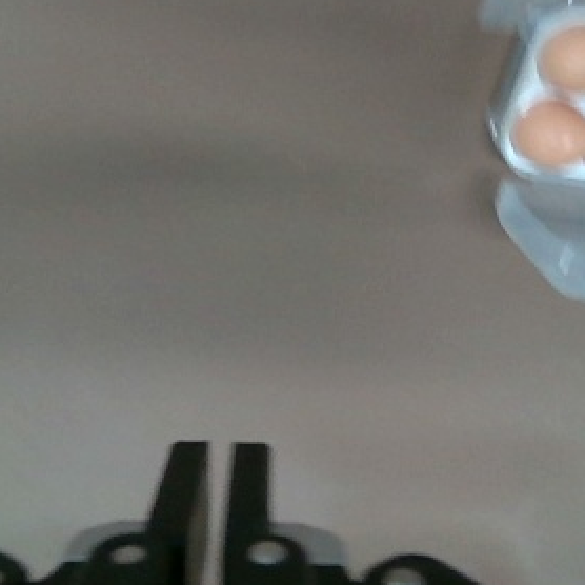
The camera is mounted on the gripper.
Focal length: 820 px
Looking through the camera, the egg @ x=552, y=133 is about 46 cm away.
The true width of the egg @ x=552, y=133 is 4 cm.
